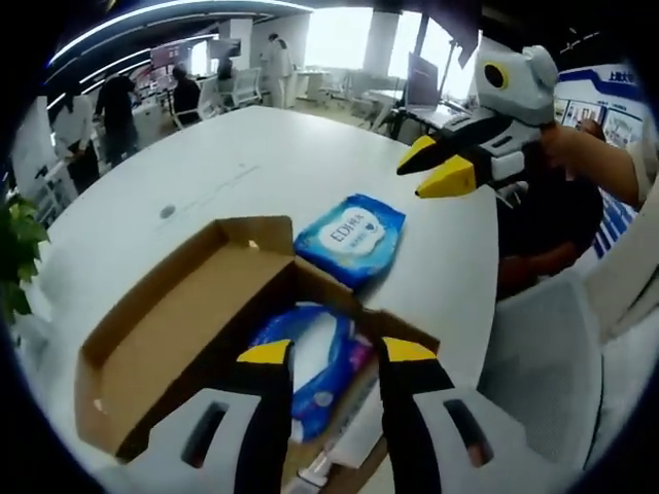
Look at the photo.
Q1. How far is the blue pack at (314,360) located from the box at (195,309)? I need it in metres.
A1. 0.127 metres.

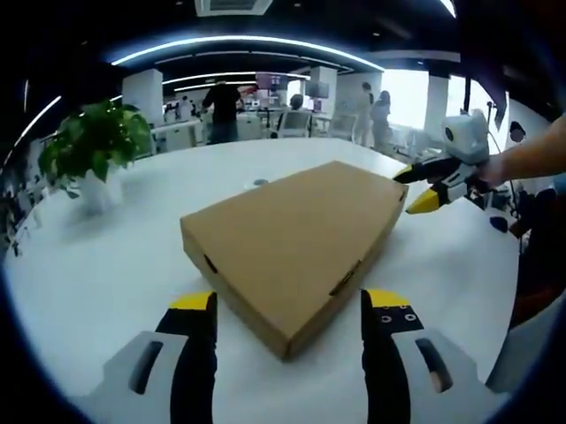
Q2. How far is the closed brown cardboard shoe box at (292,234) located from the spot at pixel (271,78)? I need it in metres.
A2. 3.483 metres.

